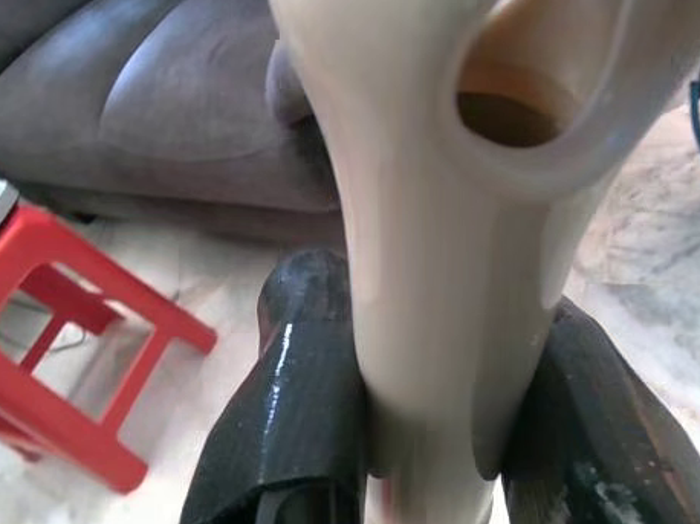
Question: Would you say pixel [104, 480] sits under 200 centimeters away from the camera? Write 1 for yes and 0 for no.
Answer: 1

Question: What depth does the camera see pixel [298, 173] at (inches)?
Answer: about 36.0 inches

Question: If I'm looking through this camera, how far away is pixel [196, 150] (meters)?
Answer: about 1.015 meters

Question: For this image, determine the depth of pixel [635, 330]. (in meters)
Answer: about 0.892 meters

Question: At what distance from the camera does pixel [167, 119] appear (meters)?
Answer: about 1.040 meters

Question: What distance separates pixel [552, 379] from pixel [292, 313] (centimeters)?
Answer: about 3.1 centimeters

